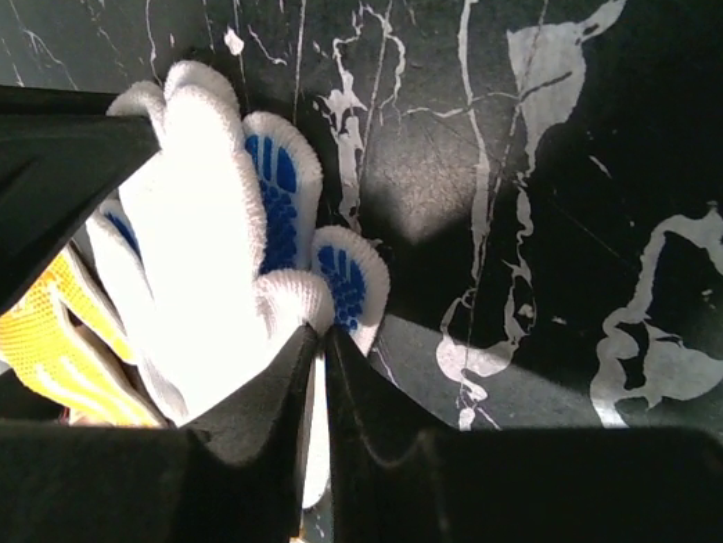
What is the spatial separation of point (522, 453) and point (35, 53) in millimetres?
241

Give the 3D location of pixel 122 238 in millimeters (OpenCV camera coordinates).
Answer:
(-98, -13, 216)

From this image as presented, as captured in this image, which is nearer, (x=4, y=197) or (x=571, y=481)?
(x=571, y=481)

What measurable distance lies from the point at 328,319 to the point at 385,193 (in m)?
0.037

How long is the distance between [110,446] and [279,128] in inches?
4.52

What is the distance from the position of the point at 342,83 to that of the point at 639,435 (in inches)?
4.09

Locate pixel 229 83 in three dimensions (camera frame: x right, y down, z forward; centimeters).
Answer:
(-3.6, -5.1, 14.4)

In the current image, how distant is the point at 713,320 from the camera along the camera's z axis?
3.90 inches

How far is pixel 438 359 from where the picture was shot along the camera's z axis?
0.150m

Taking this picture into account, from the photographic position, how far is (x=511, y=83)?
3.89 inches

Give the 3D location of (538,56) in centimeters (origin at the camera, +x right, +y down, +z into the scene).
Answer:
(3.0, -3.7, 9.4)

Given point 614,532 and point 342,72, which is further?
point 342,72

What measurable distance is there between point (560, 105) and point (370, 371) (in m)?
0.059

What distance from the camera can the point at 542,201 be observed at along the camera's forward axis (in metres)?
0.107

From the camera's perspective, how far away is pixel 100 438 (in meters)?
0.032

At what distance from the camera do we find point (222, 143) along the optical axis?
139 millimetres

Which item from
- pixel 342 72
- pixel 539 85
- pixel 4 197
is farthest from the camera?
pixel 4 197

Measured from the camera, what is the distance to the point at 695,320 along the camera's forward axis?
10.1 centimetres

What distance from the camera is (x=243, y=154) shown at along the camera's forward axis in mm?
140

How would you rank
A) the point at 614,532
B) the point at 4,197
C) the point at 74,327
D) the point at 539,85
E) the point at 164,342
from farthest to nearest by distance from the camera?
the point at 74,327 → the point at 164,342 → the point at 4,197 → the point at 539,85 → the point at 614,532

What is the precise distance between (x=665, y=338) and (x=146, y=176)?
0.152m

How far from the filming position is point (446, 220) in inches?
4.87

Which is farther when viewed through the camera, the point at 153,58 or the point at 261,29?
the point at 153,58
